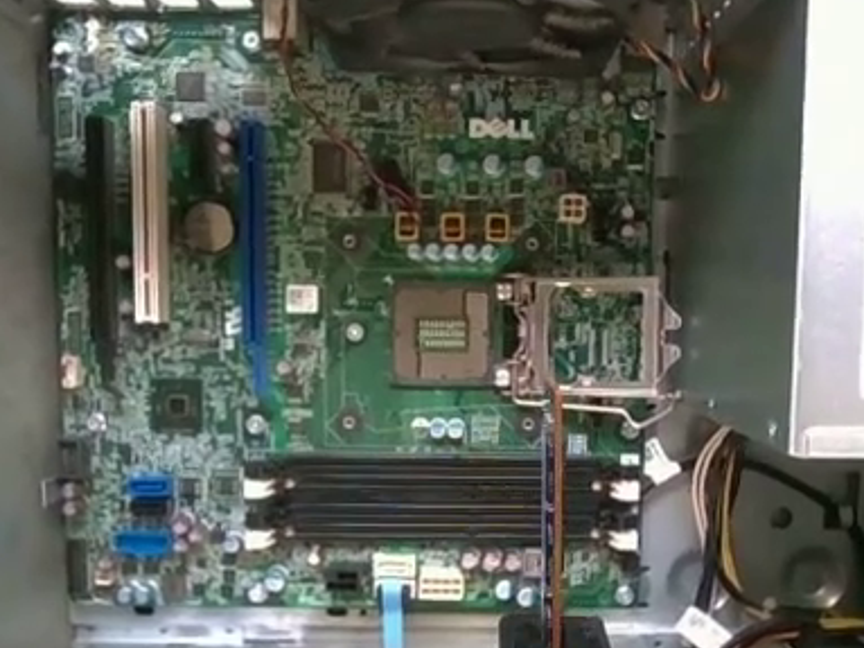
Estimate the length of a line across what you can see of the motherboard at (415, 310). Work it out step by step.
Real span ≈ 24.3 cm
Endpoints: (61, 312), (661, 309)
Span in pixels = √((661 − 61)² + (312 − 309)²) = 600 px
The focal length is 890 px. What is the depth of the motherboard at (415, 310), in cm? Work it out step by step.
Distance from the camera = focal length × real span ÷ span in pixels = 890 × 24.3 ÷ 600 = 36.0 cm
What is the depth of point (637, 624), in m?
0.395
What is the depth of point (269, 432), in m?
0.371
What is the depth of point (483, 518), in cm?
37.2
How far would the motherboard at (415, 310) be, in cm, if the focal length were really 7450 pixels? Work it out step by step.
Distance from the camera = focal length × real span ÷ span in pixels = 7450 × 24.3 ÷ 600 = 301.7 cm
